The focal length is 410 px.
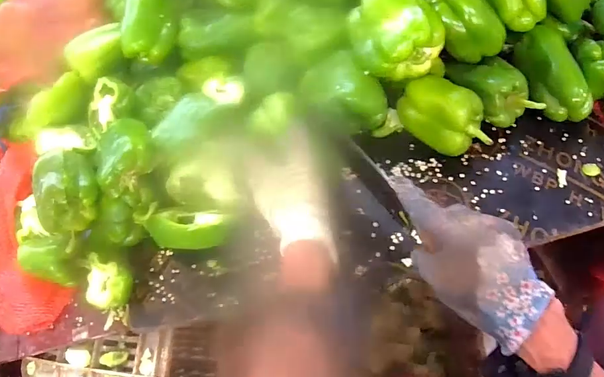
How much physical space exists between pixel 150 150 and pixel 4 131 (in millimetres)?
427

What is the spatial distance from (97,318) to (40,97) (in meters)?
0.346

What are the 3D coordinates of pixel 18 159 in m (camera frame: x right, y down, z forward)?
(-0.458, -0.065, 0.549)

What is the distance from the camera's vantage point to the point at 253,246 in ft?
1.472

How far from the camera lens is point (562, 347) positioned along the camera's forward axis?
0.234 metres

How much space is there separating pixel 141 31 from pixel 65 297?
15.53 inches

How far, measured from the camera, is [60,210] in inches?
16.19

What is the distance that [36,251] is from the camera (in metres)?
0.460

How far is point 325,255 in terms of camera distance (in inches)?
14.01

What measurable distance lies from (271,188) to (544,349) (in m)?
0.311

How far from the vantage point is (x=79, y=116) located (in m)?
0.547

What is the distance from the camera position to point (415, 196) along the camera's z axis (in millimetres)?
458

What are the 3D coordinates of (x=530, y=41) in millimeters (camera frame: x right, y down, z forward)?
(308, -210, 466)

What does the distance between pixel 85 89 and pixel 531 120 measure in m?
0.637

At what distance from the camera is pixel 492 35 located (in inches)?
17.42

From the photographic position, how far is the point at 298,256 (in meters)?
0.357

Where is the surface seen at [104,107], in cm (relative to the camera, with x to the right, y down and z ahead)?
(-27.3, -12.1, 51.7)
